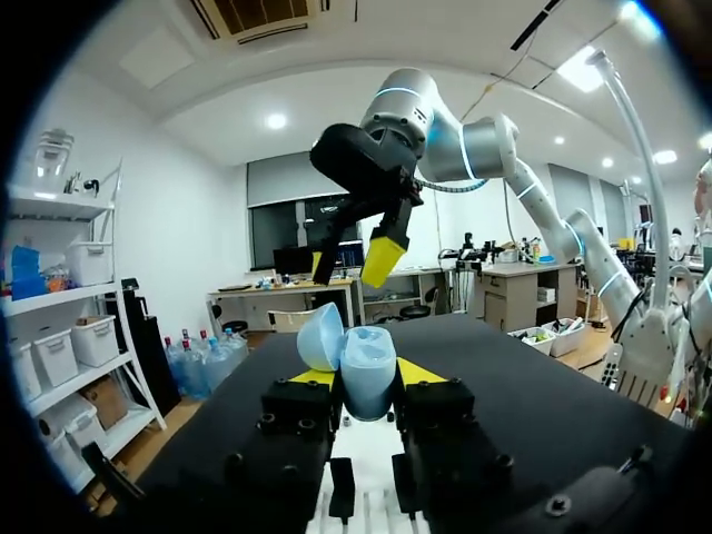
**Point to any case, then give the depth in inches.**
(x=365, y=367), 3.8 inches

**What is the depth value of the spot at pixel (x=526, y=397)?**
around 10.1 inches

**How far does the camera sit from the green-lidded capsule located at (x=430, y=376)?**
not found

